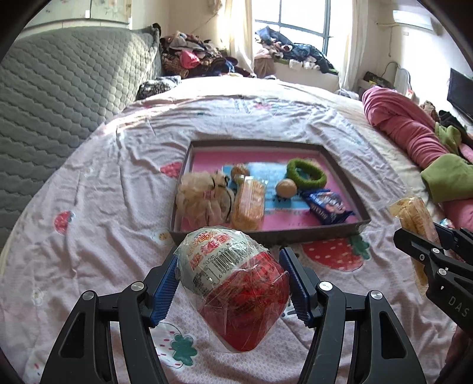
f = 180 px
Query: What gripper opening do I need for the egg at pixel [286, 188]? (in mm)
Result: 34 millimetres wide.
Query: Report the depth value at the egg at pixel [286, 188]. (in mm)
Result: Depth: 284 millimetres.
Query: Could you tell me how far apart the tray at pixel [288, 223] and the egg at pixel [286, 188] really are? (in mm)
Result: 57 millimetres or so.
